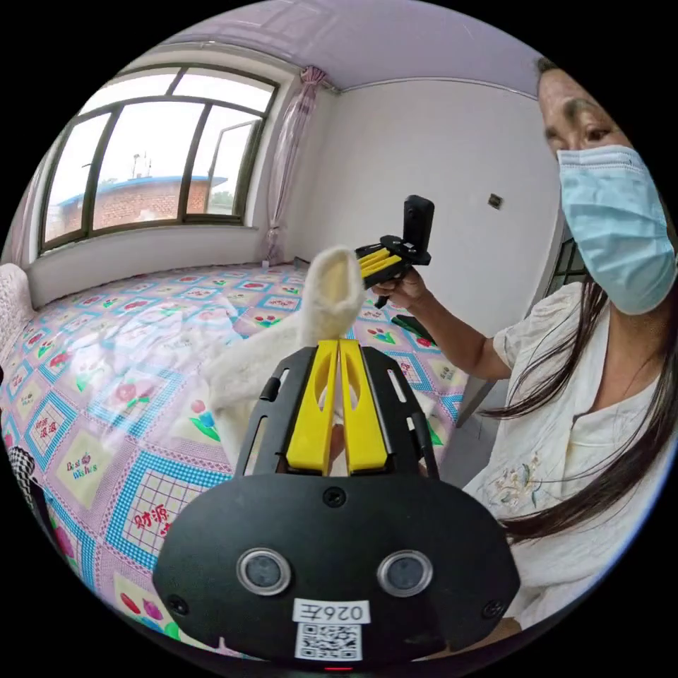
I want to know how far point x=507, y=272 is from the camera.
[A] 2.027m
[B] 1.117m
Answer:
B
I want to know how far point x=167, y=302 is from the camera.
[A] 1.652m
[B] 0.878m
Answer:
B
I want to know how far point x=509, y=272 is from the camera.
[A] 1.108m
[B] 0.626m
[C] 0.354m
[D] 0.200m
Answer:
A
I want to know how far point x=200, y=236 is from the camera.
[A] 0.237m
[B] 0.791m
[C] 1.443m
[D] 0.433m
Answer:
C
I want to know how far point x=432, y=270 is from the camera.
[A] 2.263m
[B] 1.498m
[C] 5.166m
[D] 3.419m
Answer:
B
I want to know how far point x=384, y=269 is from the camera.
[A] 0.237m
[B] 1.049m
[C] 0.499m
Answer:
A
